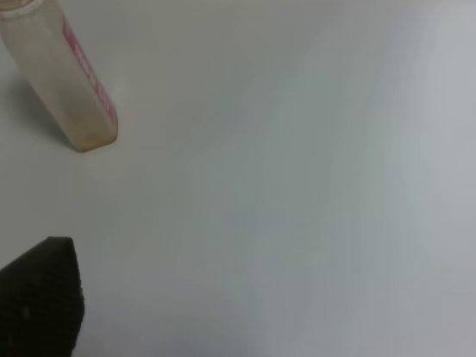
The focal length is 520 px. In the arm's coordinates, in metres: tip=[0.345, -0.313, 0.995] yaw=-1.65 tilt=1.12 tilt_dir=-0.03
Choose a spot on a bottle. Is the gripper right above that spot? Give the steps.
Bottle: at (39, 38)
Where the gripper would land: below the picture
Gap right in the picture ≈ -0.158 m
Gap up in the picture ≈ 0.225 m
Picture right, in the arm's axes = (cos(yaw), sin(yaw)) = (cos(-1.65), sin(-1.65)) = (-0.079, -0.997)
Picture up, in the arm's axes = (-sin(yaw), cos(yaw)) = (0.997, -0.079)
Move = gap right × picture right + gap up × picture up = -0.158 × (-0.079, -0.997) + 0.225 × (0.997, -0.079) = (0.237, 0.140) m
Goal = tip + move = (0.345, -0.313) + (0.237, 0.140) = (0.582, -0.173) m
Distance to move = √(0.237² + 0.140²) = 0.275 m
Lined up (within 0.02 m)? 0.275 ≥ 0.02, so no
